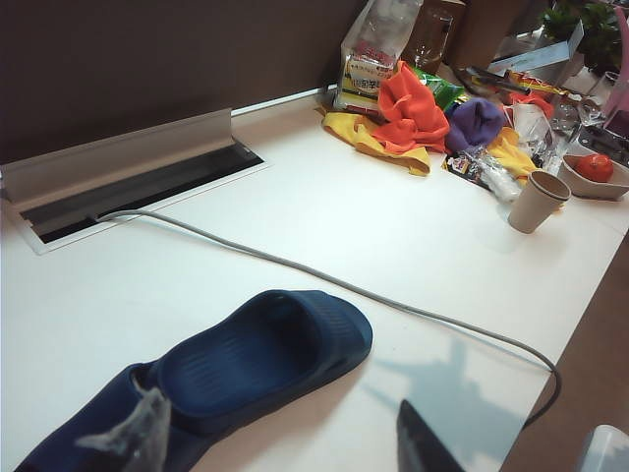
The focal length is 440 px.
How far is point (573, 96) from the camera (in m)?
1.175
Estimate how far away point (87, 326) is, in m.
0.497
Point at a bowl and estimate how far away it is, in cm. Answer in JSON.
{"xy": [598, 189], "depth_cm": 98.1}
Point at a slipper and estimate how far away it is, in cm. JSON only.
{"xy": [256, 354], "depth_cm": 46.8}
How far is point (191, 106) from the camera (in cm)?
77.1
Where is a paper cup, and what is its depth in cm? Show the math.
Location: (536, 202)
Endpoints: (522, 232), (555, 176)
Apparent size = sqrt((555 - 522)^2 + (232 - 176)^2) = 65 px
Actual size: about 11.5 cm
Distance from the camera = focal length * actual size / apparent size = 440 * 11.5 / 65 = 77.8 cm
